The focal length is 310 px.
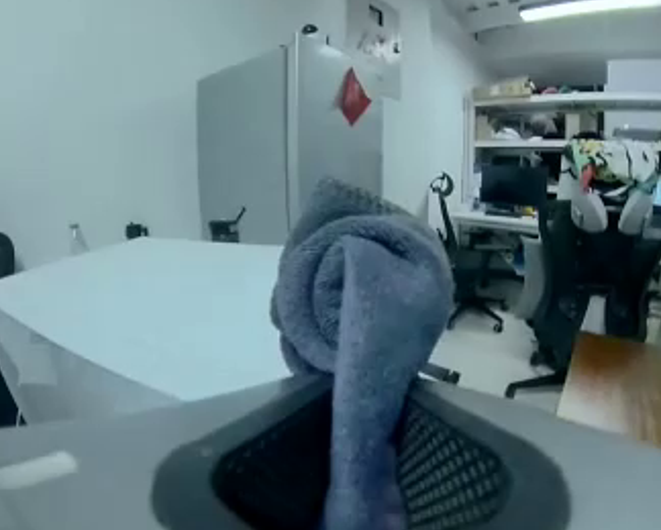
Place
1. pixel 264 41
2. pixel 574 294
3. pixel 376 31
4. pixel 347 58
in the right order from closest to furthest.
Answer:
pixel 347 58
pixel 574 294
pixel 264 41
pixel 376 31

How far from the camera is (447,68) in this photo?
233.1cm

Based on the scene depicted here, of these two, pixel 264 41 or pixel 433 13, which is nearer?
pixel 264 41

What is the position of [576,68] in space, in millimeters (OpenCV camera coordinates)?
(2681, -2133, 2308)

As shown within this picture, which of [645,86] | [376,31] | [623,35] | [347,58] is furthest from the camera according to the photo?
[645,86]

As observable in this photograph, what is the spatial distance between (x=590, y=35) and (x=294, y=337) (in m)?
3.67

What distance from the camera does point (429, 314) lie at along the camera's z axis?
93 millimetres

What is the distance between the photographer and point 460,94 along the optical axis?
256.2cm

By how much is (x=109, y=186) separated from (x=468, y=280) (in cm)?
209.3

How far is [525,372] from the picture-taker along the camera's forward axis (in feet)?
5.09

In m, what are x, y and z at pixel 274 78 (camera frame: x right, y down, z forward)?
(-0.176, -0.534, 0.795)

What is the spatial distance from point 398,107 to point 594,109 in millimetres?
2107

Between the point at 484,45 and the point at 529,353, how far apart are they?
317.6 centimetres

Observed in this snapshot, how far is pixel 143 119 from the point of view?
3.379 feet

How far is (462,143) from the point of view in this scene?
2.74m

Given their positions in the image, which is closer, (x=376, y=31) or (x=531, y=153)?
(x=376, y=31)

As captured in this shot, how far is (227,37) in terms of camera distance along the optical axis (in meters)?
1.13

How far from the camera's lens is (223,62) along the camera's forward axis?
3.803ft

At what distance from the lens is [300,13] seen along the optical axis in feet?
4.31

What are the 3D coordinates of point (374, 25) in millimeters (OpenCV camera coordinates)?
(210, -1317, 1378)

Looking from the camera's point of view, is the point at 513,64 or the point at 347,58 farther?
the point at 513,64

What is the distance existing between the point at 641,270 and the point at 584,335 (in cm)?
49.6

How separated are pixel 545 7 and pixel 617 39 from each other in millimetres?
1050
